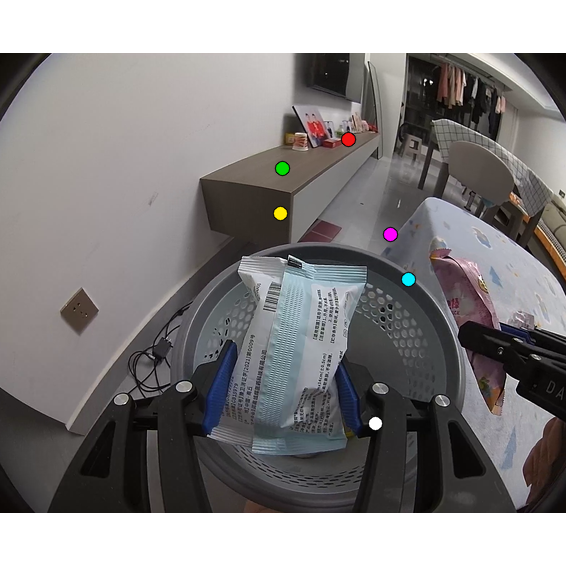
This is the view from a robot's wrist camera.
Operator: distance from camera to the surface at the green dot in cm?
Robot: About 65.9 centimeters
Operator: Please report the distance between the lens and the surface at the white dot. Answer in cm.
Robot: About 6.1 centimeters
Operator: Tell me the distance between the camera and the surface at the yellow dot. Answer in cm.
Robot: About 57.0 centimeters
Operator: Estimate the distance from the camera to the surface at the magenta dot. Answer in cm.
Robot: About 111.1 centimeters
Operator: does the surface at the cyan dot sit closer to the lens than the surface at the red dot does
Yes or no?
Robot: Yes
